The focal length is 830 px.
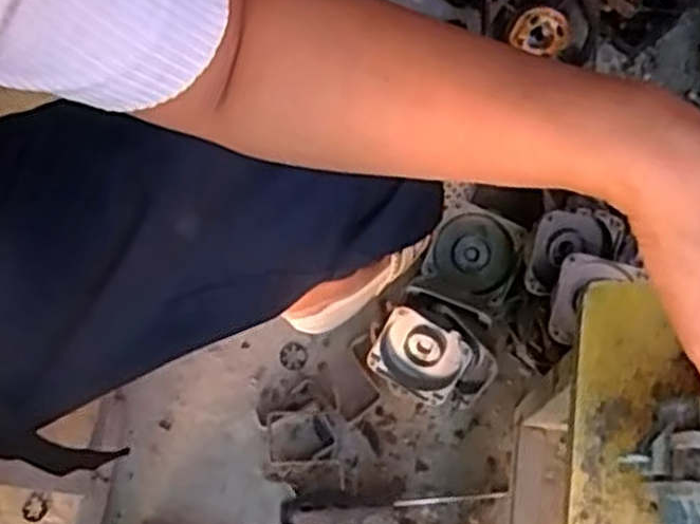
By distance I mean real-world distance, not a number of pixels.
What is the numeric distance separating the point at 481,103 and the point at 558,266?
18.30 inches

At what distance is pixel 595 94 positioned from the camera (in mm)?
309

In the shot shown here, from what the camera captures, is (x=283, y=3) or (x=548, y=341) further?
(x=548, y=341)

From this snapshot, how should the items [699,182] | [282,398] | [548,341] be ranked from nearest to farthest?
[699,182] → [548,341] → [282,398]

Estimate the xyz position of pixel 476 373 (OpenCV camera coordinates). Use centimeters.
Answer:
(12.2, 10.7, 81.1)

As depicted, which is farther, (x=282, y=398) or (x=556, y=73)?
(x=282, y=398)

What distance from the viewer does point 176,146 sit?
408mm

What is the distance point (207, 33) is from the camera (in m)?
0.326

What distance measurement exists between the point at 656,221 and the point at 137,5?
203 millimetres

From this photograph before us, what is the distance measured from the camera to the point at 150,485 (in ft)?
2.763

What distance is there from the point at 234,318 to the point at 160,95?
21.2 cm

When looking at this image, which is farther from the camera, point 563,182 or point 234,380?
point 234,380

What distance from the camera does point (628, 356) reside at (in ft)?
1.412

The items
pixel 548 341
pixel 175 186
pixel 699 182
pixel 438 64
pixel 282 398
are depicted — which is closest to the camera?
pixel 699 182

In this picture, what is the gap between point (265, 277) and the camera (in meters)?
0.469

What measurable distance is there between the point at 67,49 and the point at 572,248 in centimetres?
57.9

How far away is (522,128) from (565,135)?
0.016 meters

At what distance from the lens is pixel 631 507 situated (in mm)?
408

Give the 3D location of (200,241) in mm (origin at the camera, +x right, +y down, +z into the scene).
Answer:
(-78, -11, 429)

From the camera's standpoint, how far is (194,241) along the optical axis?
42.9 centimetres

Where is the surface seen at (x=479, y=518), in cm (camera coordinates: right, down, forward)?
(12.6, 24.8, 82.8)

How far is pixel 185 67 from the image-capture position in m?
0.328
